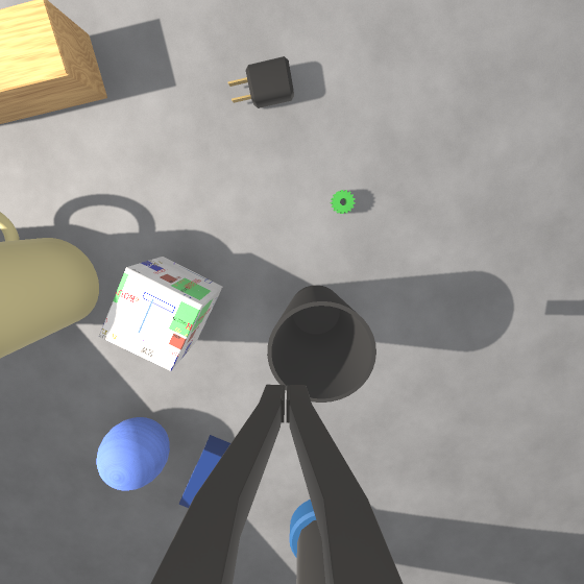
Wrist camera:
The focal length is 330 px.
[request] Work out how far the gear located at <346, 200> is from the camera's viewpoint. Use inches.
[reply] About 11.4 in.
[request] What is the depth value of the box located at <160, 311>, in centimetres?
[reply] About 26.0 cm.
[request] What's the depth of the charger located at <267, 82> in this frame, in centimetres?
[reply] I'd say 26.2 cm.
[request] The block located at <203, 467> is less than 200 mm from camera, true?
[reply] No
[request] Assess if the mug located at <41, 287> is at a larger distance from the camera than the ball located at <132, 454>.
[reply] No
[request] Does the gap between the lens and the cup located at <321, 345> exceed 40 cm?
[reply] No
